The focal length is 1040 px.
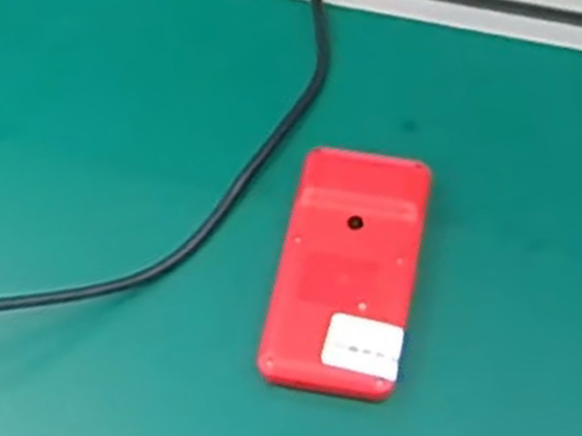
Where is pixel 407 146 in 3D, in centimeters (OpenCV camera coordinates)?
(5.9, -3.6, 52.9)

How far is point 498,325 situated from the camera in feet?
1.57

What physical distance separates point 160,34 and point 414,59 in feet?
0.46

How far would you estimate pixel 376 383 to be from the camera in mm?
456

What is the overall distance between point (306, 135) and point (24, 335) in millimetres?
172

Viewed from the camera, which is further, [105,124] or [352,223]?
[105,124]

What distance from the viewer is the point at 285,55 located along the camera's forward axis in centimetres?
56.0

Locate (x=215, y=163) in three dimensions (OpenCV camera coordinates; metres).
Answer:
(-0.038, -0.028, 0.533)

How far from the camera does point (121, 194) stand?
53.2 centimetres

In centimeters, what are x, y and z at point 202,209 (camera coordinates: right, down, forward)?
(-4.4, -0.4, 52.2)

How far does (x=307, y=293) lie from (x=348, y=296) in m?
0.02

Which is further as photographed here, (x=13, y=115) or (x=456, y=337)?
(x=13, y=115)

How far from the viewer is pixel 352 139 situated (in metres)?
0.53

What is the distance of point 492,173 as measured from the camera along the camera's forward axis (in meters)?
0.52

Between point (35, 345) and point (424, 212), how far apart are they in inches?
7.69

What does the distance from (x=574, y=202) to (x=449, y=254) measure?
72mm

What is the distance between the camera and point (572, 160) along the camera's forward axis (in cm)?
51.7

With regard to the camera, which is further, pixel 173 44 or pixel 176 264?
pixel 173 44

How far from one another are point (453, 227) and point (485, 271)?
26mm

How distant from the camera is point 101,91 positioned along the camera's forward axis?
56.1cm

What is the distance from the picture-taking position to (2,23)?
58.4 centimetres
